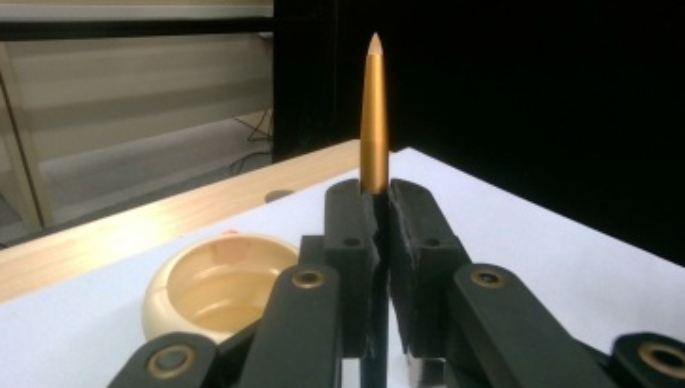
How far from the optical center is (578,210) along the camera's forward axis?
1.041 m

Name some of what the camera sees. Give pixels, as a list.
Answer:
- slim brush [372,119]

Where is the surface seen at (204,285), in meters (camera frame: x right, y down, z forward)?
(-0.086, 0.057, 0.255)

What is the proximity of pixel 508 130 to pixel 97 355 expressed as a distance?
1.066 meters

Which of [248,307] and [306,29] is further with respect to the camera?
[306,29]

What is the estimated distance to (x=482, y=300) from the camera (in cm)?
6.4

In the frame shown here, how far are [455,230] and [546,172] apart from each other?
2.353ft

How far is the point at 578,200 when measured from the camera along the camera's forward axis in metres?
1.033

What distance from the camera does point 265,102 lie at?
6.198 feet

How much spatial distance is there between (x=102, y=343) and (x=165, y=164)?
1.643 meters

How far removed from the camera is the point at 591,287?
0.418 m

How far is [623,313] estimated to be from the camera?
1.277 feet

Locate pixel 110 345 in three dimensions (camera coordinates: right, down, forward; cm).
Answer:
(-16.4, 10.7, 28.6)

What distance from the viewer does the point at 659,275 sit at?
0.449 metres

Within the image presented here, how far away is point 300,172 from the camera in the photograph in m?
0.589

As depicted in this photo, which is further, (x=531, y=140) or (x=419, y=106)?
(x=419, y=106)

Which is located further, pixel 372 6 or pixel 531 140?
pixel 372 6

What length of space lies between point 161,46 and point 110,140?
0.373m
